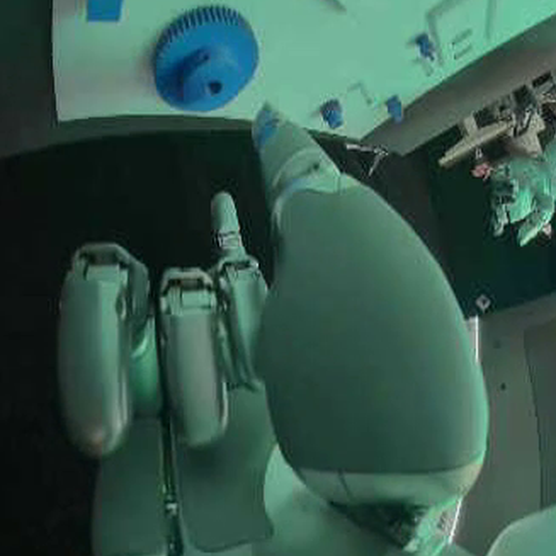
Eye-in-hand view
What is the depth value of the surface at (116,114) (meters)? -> 0.111m
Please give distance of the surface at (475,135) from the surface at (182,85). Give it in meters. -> 1.729m
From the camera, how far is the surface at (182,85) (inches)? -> 3.9in
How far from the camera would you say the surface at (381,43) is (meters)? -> 0.137m
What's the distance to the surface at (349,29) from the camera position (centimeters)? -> 11.6cm
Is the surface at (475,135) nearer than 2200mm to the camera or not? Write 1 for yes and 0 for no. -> 1
